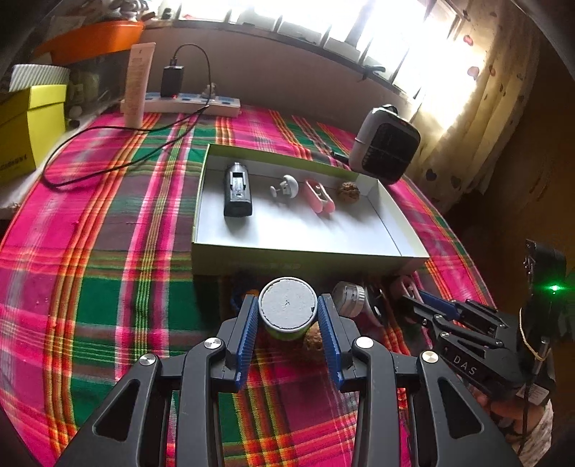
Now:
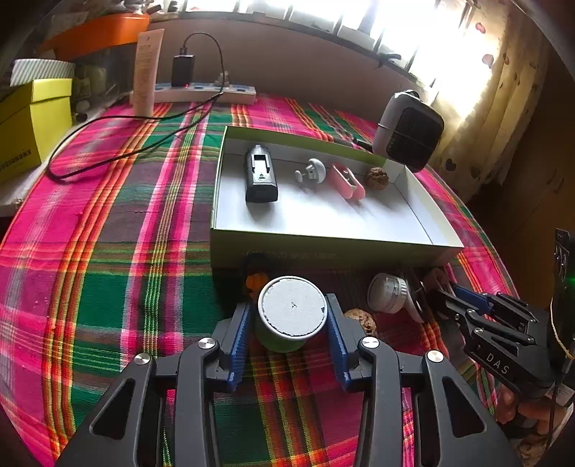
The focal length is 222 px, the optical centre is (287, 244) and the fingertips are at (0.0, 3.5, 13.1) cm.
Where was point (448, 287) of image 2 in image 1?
[416, 294]
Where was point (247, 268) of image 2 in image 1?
[223, 276]
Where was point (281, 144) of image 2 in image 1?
[258, 161]
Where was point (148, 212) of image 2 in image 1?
[138, 224]
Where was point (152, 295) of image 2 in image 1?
[142, 297]
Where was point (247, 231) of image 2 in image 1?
[223, 245]
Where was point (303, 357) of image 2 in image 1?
[270, 352]
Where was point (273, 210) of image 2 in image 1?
[248, 224]
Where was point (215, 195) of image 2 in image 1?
[196, 211]
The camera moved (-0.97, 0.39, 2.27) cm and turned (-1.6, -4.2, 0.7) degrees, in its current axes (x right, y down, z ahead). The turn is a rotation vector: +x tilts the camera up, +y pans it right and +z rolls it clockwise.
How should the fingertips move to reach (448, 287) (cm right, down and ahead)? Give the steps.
Same point in image 1: (416, 294)
Lens distortion: too large to triangulate
Depth by eye ≈ 16.2 cm
Right of the camera ≈ 14.9 cm
Down from the camera ≈ 4.0 cm
Offset = (right, down, depth) - fingertips = (14.9, 4.0, 16.2) - (0.0, 3.5, 13.1) = (14.9, 0.5, 3.1) cm
Between the fingers? no
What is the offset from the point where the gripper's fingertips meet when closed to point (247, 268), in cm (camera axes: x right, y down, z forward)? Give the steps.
Same point in image 1: (223, 276)
Lens distortion: small
Without the rotation = (223, 276) rotated by (1.6, 4.2, -0.7) degrees = (241, 270)
Parallax in x = 241 - 247 = -6 px, too small to triangulate
Depth by eye ≈ 12.7 cm
Right of the camera = (x - centre x) * depth / focal length = (247 - 287) * 12.7 / 222 = -2.3 cm
Down from the camera = (y - centre y) * depth / focal length = (268 - 244) * 12.7 / 222 = 1.4 cm
Offset = (right, down, depth) - fingertips = (-2.3, 1.4, 12.7) - (0.0, 3.5, 13.1) = (-2.3, -2.1, -0.4) cm
Between the fingers? no
